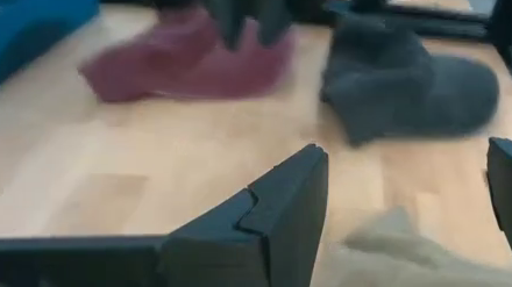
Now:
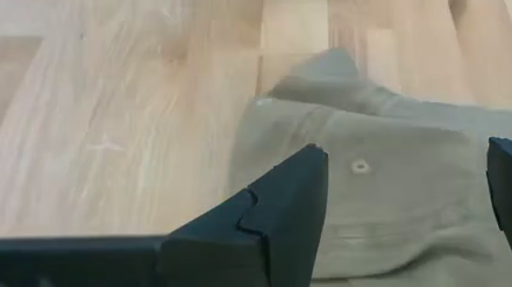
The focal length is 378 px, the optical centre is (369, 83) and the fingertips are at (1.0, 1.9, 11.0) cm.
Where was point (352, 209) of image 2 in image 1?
out of view
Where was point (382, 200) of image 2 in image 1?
out of view
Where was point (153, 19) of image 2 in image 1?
[239, 168]
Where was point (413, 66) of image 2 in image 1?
[454, 227]
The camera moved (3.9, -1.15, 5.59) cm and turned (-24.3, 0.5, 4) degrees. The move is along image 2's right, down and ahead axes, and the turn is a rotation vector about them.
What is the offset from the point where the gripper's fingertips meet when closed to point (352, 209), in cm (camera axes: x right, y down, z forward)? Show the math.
Same point in image 1: out of view, so can't triangulate
Estimated depth ≈ 17.4 cm
Right of the camera = (x - centre x) × depth / focal length = (352 - 369) × 17.4 / 378 = -0.8 cm
Down from the camera = (y - centre y) × depth / focal length = (209 - 83) × 17.4 / 378 = 5.8 cm
Offset = (right, down, depth) - fingertips = (-0.8, 5.8, 17.4) - (1.0, 1.9, 11.0) = (-1.8, 3.9, 6.4) cm
Is that point where the fingertips would close? no
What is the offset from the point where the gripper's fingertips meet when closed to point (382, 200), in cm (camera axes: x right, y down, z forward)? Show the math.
Same point in image 1: out of view, so can't triangulate
Estimated depth ≈ 17.3 cm
Right of the camera = (x - centre x) × depth / focal length = (382 - 369) × 17.3 / 378 = 0.6 cm
Down from the camera = (y - centre y) × depth / focal length = (200 - 83) × 17.3 / 378 = 5.4 cm
Offset = (right, down, depth) - fingertips = (0.6, 5.4, 17.3) - (1.0, 1.9, 11.0) = (-0.4, 3.5, 6.3) cm
Is that point where the fingertips would close? no
